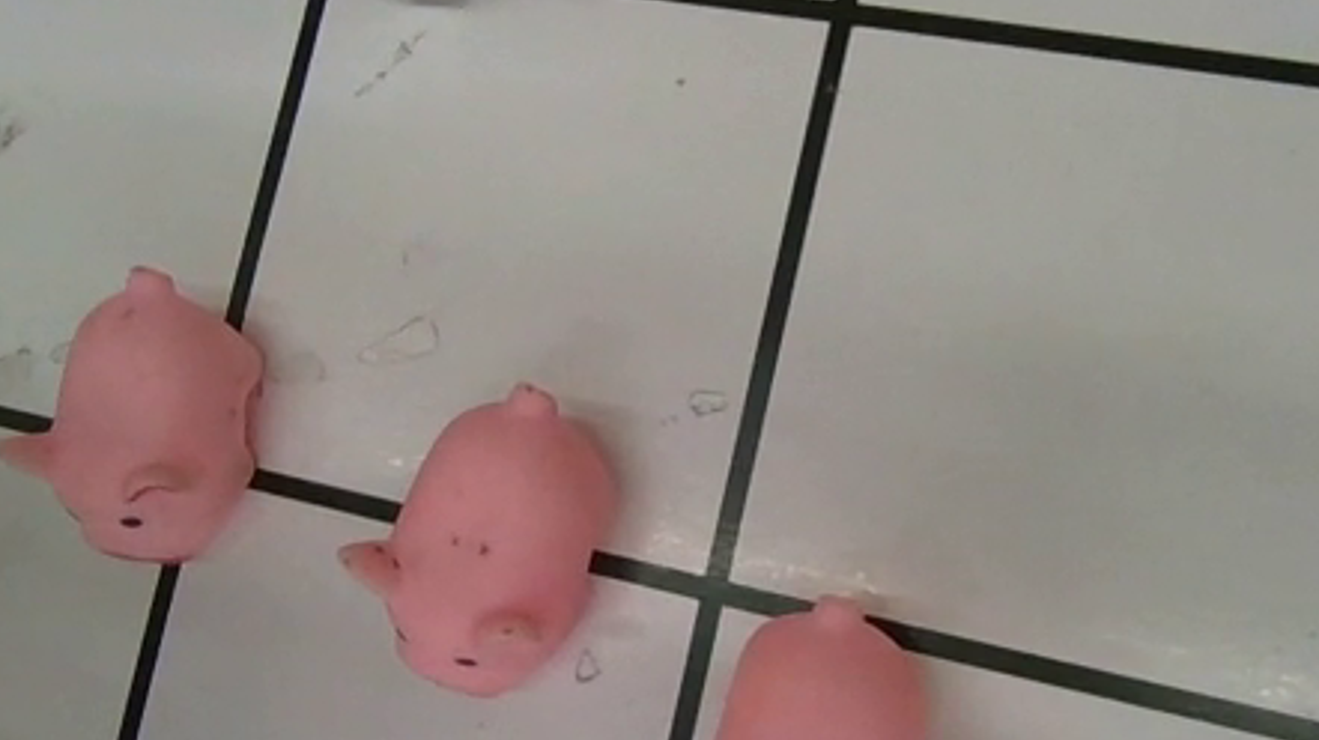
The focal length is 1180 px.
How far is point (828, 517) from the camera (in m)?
0.192
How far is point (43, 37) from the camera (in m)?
0.233
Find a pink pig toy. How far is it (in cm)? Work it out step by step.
Pixel: (144, 458)
Edges: (80, 526), (222, 323)
Size in pixels = sqrt((222 - 80)**2 + (526 - 323)**2) = 248 px
Real size ~ 4.1 cm
Depth = focal length * real size / size in pixels = 1180 * 4.1 / 248 = 19.5 cm
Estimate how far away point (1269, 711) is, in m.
0.175
